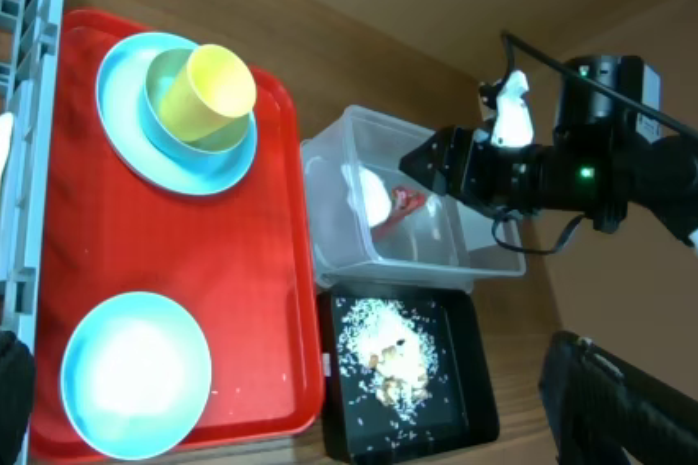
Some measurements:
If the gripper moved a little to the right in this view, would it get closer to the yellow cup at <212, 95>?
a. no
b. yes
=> a
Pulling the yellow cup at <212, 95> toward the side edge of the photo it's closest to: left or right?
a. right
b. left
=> b
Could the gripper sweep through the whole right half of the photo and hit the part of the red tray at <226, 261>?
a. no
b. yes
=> a
